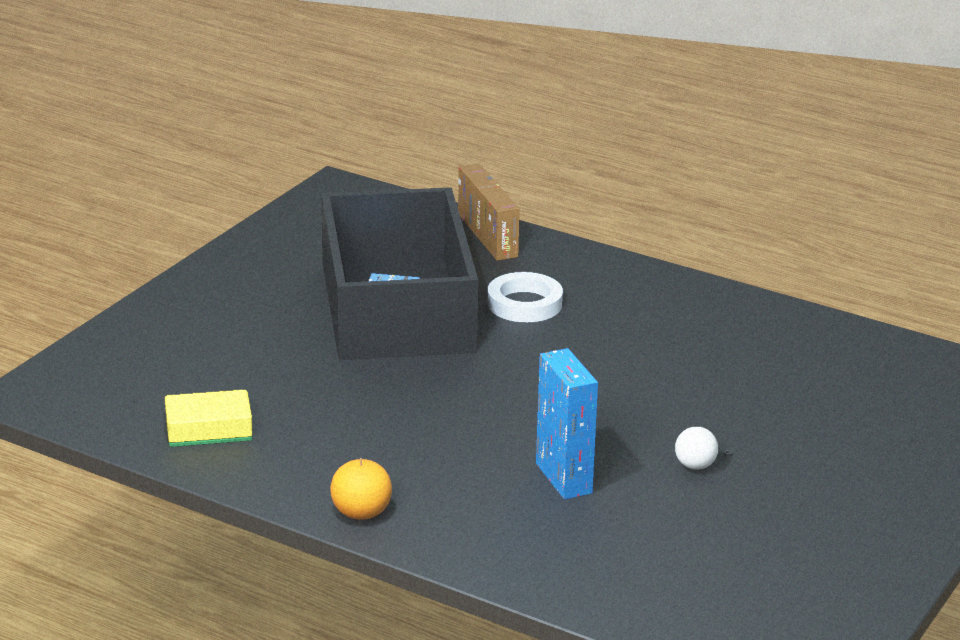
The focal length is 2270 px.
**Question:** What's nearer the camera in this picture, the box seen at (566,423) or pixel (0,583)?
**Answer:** Pretty sure it's the box seen at (566,423).

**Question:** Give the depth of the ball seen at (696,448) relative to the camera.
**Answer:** Estimated at 2.98 m.

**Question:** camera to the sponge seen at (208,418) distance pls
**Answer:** 3.04 m.

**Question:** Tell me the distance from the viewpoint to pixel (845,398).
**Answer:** I'd estimate 3.19 m.

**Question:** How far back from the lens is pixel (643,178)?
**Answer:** Roughly 5.92 m.

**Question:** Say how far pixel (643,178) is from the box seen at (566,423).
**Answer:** Around 3.08 m.

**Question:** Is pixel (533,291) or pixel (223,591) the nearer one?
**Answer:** Pixel (533,291).

